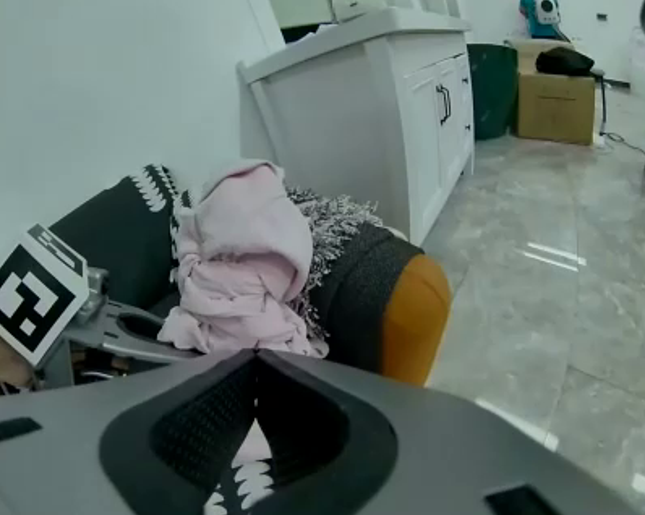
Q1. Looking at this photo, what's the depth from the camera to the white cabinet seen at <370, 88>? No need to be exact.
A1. 48cm

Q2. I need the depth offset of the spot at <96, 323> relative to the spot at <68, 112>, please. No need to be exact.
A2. -18cm

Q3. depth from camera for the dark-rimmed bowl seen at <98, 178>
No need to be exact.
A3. The camera can't see the dark-rimmed bowl from here.

